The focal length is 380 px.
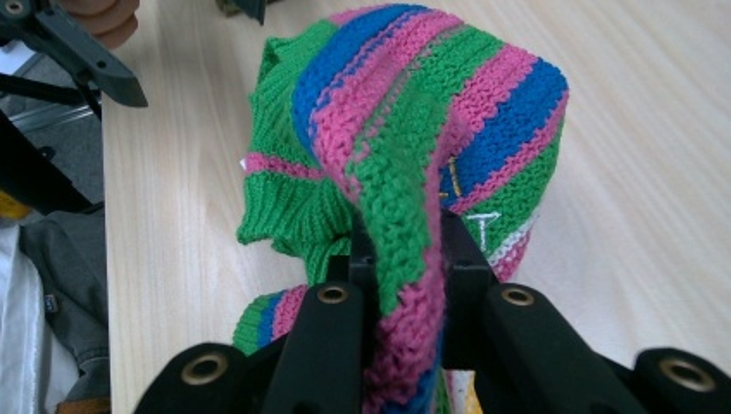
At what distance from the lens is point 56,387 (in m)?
0.277

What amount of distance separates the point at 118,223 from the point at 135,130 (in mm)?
72

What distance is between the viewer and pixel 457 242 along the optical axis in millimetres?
83

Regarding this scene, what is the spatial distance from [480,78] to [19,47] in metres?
1.851

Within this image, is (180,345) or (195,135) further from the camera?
(195,135)

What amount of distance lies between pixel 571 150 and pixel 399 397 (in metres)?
0.193

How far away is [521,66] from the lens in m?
0.112

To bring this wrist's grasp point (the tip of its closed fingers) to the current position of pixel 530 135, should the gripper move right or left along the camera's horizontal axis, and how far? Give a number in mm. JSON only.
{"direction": "right", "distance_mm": 36}

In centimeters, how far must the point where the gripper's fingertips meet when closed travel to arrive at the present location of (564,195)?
13.4

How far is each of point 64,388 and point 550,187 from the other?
0.367 m

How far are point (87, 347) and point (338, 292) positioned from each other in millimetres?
318

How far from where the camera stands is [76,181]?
108.1 centimetres

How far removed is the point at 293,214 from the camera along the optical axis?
102mm

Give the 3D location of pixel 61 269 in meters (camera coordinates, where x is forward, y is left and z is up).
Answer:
(0.326, 0.266, -0.055)

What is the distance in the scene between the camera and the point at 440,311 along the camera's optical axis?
7.0 centimetres

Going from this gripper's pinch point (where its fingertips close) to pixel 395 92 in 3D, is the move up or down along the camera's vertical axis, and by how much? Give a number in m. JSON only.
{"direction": "up", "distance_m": 0.034}

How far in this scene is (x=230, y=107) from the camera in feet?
0.855

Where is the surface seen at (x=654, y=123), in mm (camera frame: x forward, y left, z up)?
(213, -166, 48)

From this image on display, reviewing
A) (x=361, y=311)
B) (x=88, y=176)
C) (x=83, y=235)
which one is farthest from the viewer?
(x=88, y=176)

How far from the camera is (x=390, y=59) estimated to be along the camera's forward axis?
9.7 cm

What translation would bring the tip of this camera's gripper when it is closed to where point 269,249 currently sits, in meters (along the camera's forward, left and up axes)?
(0.099, 0.062, -0.017)

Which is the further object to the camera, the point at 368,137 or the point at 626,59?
the point at 626,59

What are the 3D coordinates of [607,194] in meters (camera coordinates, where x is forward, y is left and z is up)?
(0.199, -0.130, 0.007)

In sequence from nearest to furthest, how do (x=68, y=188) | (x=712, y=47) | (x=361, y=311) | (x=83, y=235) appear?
1. (x=361, y=311)
2. (x=712, y=47)
3. (x=83, y=235)
4. (x=68, y=188)

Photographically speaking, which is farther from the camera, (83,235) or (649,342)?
(83,235)

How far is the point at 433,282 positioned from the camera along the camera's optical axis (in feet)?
0.226

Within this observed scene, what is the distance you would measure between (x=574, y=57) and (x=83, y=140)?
1.349 metres
